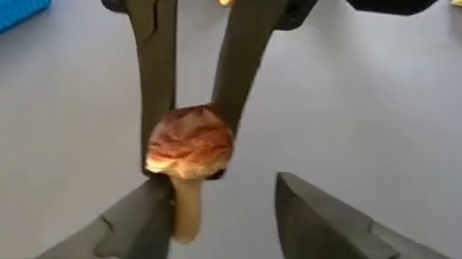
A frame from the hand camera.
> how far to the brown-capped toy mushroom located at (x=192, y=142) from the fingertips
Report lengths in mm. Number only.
28
